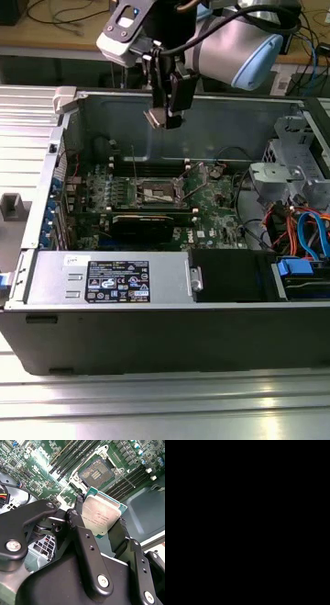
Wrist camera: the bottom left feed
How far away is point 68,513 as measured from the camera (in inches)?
4.49

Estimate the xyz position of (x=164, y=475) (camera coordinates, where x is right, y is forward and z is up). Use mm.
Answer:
(171, 273, 98)

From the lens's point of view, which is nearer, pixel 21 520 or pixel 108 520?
pixel 21 520

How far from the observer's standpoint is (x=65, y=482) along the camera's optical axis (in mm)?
303

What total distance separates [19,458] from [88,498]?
219mm

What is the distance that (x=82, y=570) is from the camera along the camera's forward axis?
69 mm

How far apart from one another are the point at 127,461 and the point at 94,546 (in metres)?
0.245

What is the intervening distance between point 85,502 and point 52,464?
0.180 metres

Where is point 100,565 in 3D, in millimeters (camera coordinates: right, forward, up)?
(9, 70, -22)

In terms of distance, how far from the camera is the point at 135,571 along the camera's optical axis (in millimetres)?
81

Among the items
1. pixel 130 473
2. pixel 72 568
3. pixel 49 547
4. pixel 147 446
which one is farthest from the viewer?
pixel 49 547

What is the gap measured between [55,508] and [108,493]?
0.729ft

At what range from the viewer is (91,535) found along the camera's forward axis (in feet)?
0.291

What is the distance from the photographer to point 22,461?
28.2 centimetres

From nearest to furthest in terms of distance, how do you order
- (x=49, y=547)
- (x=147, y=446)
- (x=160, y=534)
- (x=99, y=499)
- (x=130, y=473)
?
(x=99, y=499)
(x=160, y=534)
(x=147, y=446)
(x=130, y=473)
(x=49, y=547)

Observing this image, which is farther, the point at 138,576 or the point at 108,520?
the point at 108,520

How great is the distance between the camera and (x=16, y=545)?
6.6 cm

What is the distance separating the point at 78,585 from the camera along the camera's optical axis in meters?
0.063

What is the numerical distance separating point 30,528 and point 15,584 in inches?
1.61

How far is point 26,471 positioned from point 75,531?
259 mm

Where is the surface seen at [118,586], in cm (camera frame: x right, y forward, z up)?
(1.9, 7.2, -3.4)

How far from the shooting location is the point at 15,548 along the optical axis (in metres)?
0.064
